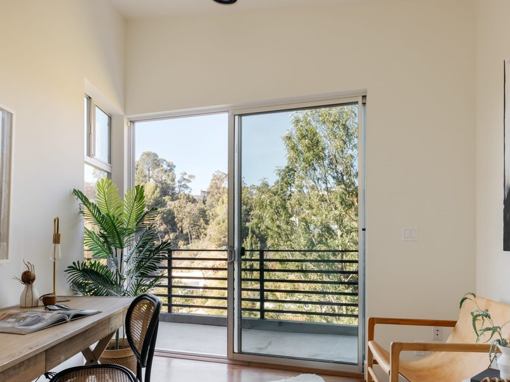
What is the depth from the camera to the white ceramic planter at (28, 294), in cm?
211.3
